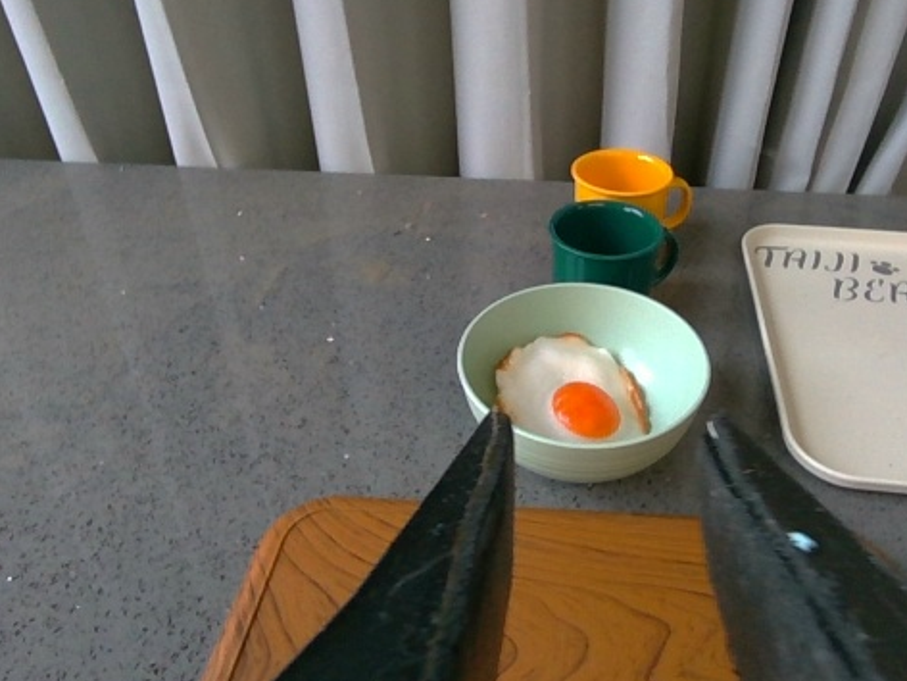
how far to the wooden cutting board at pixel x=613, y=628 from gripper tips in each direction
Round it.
Right 0.02 meters, down 0.21 meters, forward 0.12 meters
